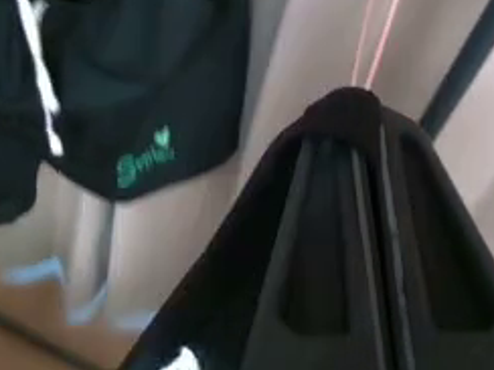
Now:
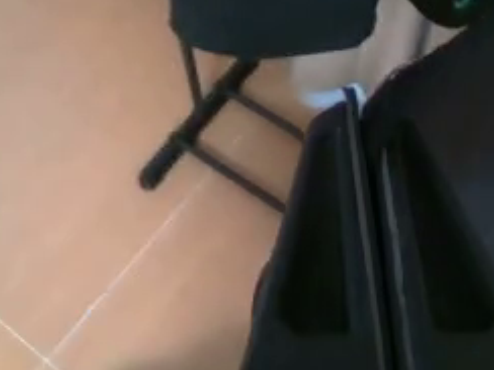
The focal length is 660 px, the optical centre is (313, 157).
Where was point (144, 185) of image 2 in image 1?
out of view
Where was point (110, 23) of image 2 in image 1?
out of view
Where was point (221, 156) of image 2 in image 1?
out of view
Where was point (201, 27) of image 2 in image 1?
out of view
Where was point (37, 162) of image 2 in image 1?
out of view
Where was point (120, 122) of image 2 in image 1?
out of view
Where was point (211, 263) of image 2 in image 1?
out of view
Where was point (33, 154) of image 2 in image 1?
out of view
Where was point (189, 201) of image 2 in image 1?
out of view
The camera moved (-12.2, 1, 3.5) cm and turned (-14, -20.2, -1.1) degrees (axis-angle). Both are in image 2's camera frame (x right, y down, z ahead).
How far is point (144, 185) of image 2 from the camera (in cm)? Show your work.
Match in image 1: out of view, so can't triangulate
Depth ≈ 136.7 cm
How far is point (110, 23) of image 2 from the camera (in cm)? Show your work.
Match in image 1: out of view, so can't triangulate
Depth ≈ 154.8 cm
